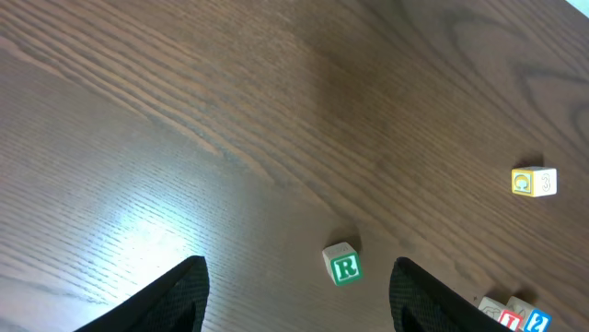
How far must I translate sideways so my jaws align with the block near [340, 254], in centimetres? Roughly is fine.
5 centimetres right
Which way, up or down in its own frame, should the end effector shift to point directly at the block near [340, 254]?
Down
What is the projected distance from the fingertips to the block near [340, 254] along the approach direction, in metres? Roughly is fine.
About 0.16 metres
